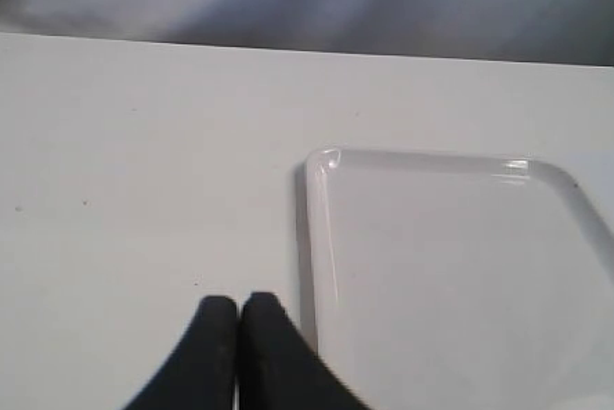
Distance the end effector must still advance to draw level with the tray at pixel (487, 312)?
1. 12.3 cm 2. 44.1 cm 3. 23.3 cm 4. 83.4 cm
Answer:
3.
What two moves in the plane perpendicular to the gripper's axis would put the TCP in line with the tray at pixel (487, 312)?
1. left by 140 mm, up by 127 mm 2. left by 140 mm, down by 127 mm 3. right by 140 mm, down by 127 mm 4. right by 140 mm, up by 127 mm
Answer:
3.
